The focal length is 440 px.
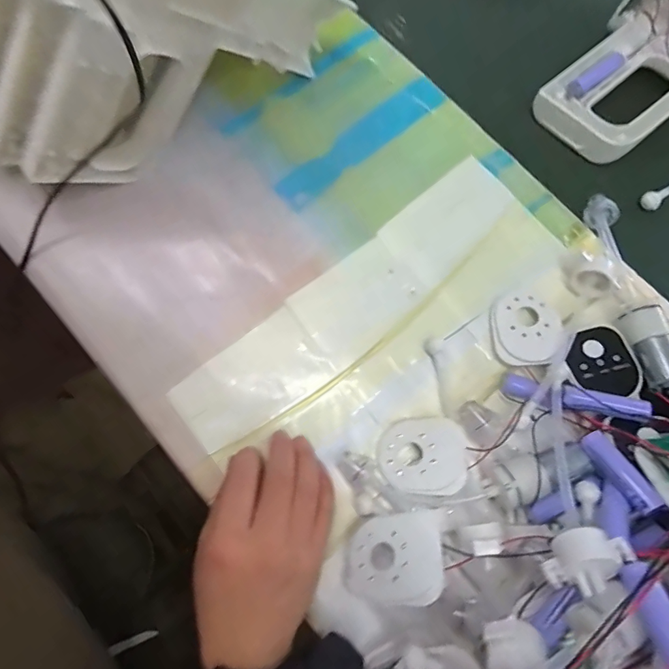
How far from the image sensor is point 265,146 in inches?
14.75

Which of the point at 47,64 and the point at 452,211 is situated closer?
the point at 47,64

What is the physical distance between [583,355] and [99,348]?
341 millimetres

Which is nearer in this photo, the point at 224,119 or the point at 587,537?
the point at 587,537

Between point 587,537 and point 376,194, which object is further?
point 376,194

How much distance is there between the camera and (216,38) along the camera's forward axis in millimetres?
293

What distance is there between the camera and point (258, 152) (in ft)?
1.208

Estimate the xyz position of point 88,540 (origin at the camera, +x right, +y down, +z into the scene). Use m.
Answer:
(-0.182, 0.152, 0.331)

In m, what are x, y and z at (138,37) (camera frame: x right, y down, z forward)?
(-0.116, -0.175, 0.263)

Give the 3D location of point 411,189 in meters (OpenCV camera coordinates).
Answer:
(0.061, -0.116, 0.353)

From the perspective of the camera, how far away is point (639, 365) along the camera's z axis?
0.304 meters

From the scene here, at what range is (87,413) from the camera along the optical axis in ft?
1.486

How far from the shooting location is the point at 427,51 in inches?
27.32

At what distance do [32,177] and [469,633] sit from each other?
0.401 m

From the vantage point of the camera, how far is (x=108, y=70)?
0.897 feet

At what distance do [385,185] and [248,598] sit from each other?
299mm

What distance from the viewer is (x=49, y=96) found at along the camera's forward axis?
0.273 m

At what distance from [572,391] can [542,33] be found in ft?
2.015

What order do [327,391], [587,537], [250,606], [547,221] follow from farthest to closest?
[547,221] → [327,391] → [250,606] → [587,537]

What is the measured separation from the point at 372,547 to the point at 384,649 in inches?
2.33

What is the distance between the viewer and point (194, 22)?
277mm

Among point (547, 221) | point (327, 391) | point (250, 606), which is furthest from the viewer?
point (547, 221)

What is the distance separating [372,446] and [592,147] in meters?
0.313
